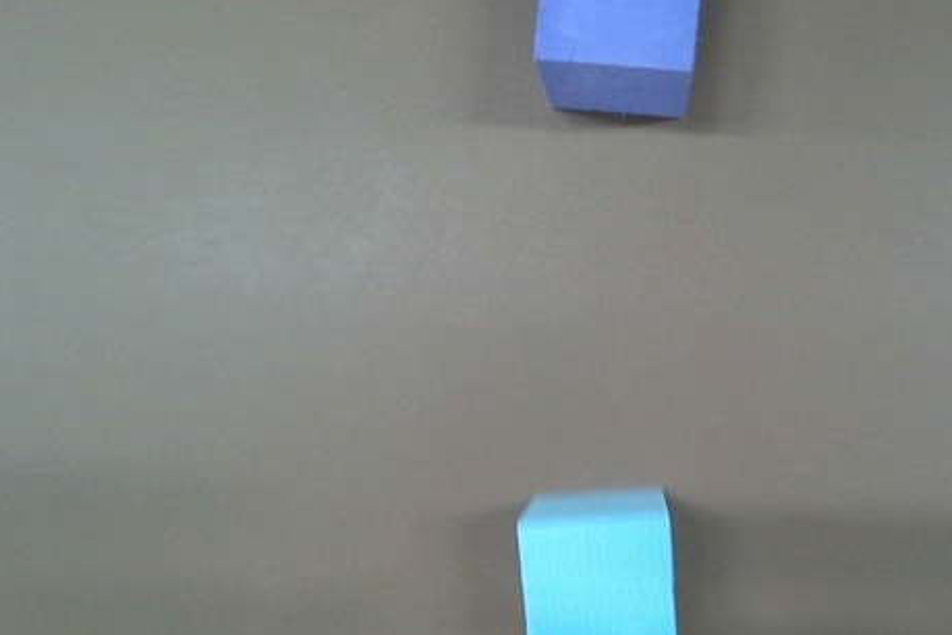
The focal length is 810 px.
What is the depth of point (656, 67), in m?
0.297
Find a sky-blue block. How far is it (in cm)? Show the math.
Position in the image: (596, 546)
Edge pixels: (523, 588), (672, 578)
Size in pixels = √((672 − 523)² + (588 − 578)²) = 149 px
Real size ≈ 5.7 cm
Depth = focal length × real size ÷ size in pixels = 810 × 5.7 ÷ 149 = 31.0 cm
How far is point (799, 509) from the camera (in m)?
0.363
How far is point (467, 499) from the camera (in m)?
0.374
